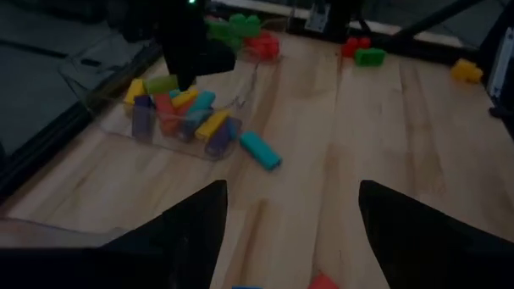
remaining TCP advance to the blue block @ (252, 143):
30 centimeters.
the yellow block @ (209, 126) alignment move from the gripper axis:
Left by 11 centimeters / down by 6 centimeters.
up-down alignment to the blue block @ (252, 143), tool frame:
Down by 8 centimeters.
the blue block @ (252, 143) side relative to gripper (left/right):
Left.
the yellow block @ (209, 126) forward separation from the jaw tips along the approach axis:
31 centimeters.
